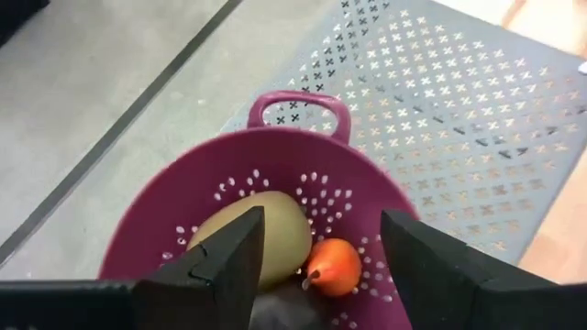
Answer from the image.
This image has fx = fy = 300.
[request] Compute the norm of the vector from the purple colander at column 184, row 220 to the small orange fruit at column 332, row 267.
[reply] ~86 mm
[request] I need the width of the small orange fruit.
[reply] ~32 mm
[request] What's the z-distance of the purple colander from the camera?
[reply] ~164 mm
